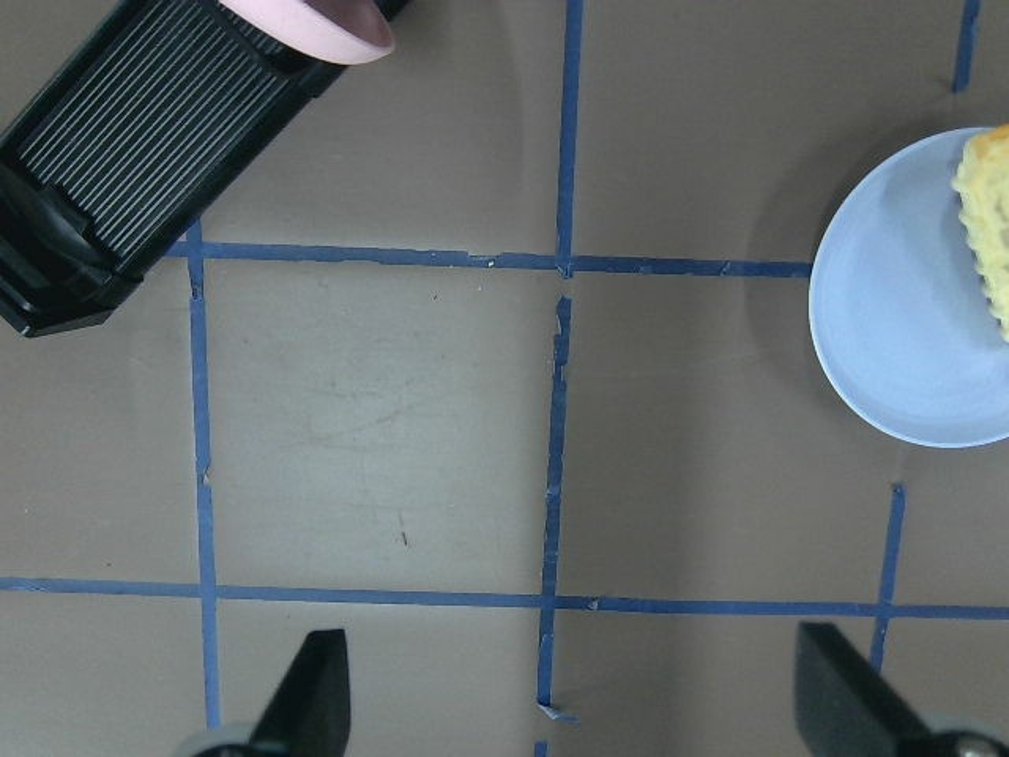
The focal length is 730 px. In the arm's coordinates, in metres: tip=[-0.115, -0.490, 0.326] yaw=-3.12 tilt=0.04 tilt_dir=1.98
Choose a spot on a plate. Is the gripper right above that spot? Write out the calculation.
Plate: at (907, 339)
Going straight down, the gripper lands at: (524, 394)
Offset right in the picture ≈ 0.254 m
Offset up in the picture ≈ 0.034 m
Picture right, in the arm's axes = (cos(yaw), sin(yaw)) = (cos(-3.12), sin(-3.12)) = (-1.000, -0.022)
Picture up, in the arm's axes = (-sin(yaw), cos(yaw)) = (0.022, -1.000)
Move = offset right · picture right + offset up · picture up = 0.254 · (-1.000, -0.022) + 0.034 · (0.022, -1.000) = (-0.253, -0.040) m
New position = tip + move = (-0.115, -0.490) + (-0.253, -0.040) = (-0.368, -0.530) m
Distance to move = √((-0.253)² + (-0.040)²) = 0.256 m
Lined up (within 0.02 m)? 0.256 ≥ 0.02, so no
